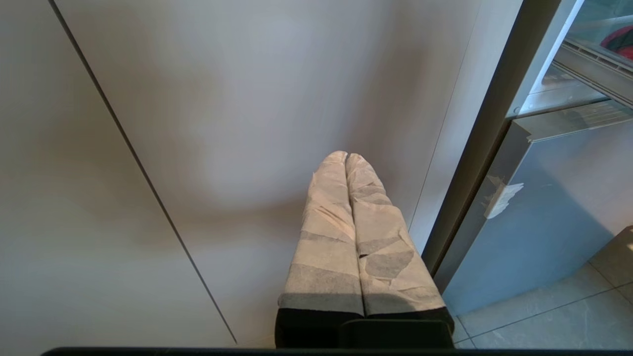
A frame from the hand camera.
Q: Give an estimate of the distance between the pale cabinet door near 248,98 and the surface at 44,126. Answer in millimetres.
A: Roughly 213 millimetres.
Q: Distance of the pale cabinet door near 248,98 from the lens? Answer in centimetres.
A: About 38.6 centimetres from the camera.
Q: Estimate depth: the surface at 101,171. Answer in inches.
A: I'd say 15.5 inches.
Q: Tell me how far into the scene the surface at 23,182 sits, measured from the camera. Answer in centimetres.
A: Somewhere near 37.3 centimetres.
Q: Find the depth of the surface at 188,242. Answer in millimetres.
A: It's 532 millimetres away.
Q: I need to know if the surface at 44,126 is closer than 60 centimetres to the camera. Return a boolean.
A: true
